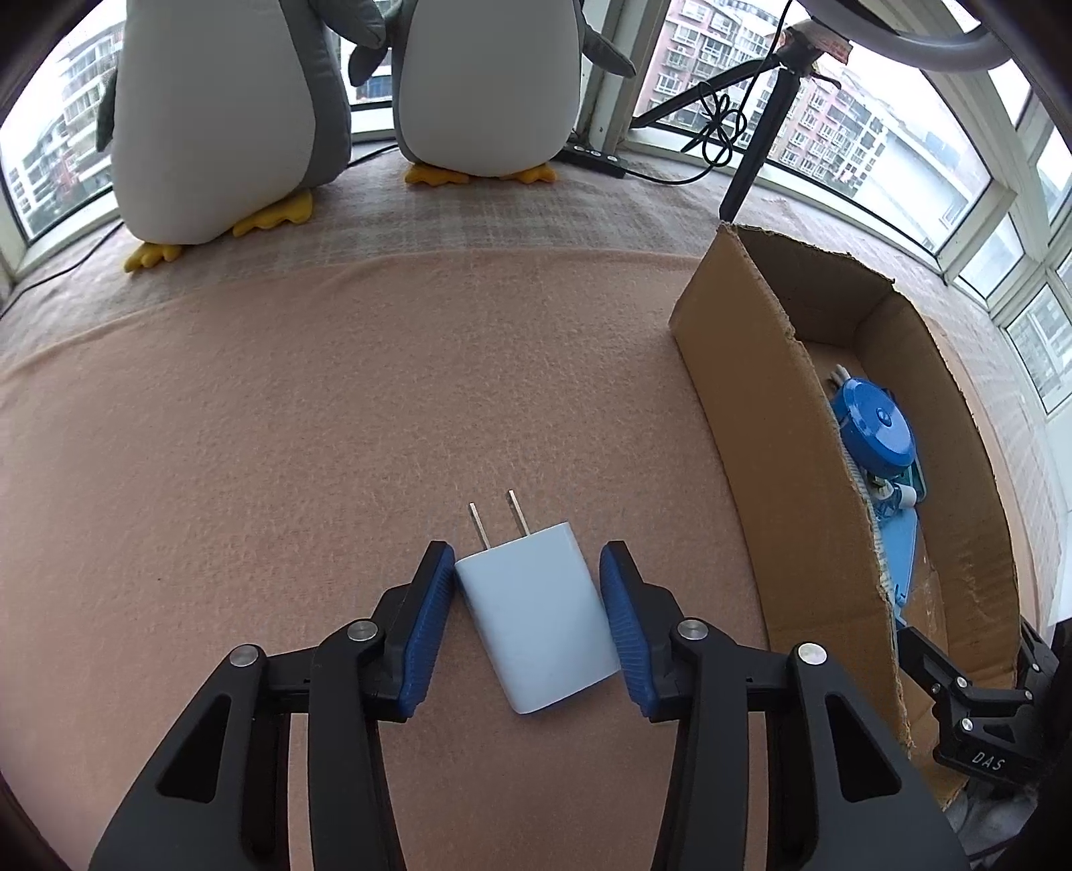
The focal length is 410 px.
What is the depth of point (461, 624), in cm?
11.6
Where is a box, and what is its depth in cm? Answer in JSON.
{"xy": [757, 429], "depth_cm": 13.0}
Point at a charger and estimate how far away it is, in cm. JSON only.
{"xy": [536, 619], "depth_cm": 10.5}
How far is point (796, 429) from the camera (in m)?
0.11
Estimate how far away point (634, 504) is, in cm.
14.3
